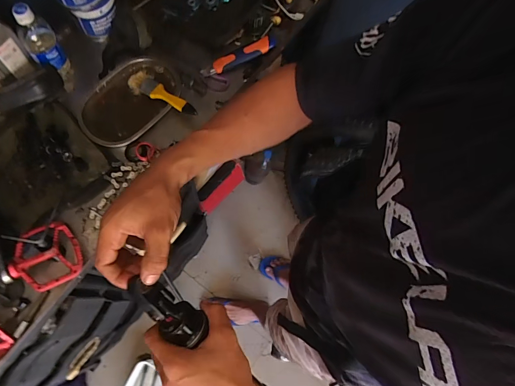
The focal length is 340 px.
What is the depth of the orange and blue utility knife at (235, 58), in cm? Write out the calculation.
Opposite edges: (203, 74), (275, 40)
True span across the line of sight ≈ 16.7 cm
Span in pixels = √((275 − 203)² + (74 − 40)²) = 80 px
Depth = focal length × true span / span in pixels = 340 × 16.7 / 80 = 71.0 cm
